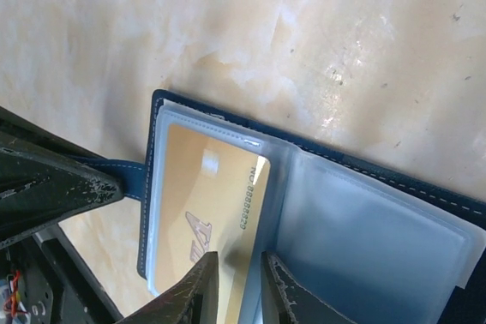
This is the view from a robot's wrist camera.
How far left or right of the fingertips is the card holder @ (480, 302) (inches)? For the card holder @ (480, 302): 2.6 in right.
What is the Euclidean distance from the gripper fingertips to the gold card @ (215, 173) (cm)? Approximately 3.5 cm.
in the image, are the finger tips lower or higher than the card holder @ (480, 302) In the image, the finger tips appear higher than the card holder @ (480, 302).
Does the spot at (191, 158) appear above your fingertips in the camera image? Yes.
